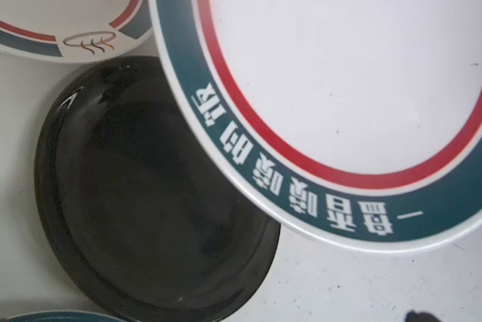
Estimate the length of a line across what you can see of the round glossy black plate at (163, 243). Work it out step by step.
Actual size: about 13.9 cm
Edges: (59, 95), (224, 316)
Size in pixels = sqrt((224 - 59)^2 + (316 - 95)^2) = 276 px
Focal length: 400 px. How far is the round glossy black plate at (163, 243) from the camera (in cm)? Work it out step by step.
Distance = focal length * actual size / size in pixels = 400 * 13.9 / 276 = 20.1 cm
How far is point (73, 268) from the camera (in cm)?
18.2
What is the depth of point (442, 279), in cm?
33.3
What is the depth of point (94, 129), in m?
0.228
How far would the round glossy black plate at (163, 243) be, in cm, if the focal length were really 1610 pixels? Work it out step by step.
Distance = focal length * actual size / size in pixels = 1610 * 13.9 / 276 = 81.1 cm
